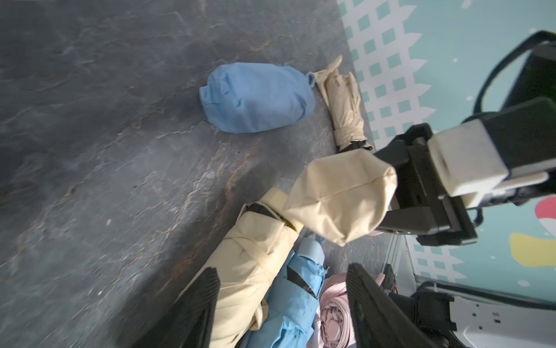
Question: In standard image coordinates, where y grows downward, which of the blue sleeve located at (258, 96) or the beige sleeve located at (339, 199) has the larger y value?
Answer: The beige sleeve.

Question: By the rule that equal-sized things look smaller with distance, which of two equal-sized objects at these positions would seem smallest, the blue sleeve located at (258, 96) or the beige sleeve located at (339, 199)?
Answer: The blue sleeve.

Question: With pixel rows counted downward from the top edge, which has the smaller row number, the blue sleeve located at (258, 96) or the beige sleeve located at (339, 199)?
Answer: The blue sleeve.

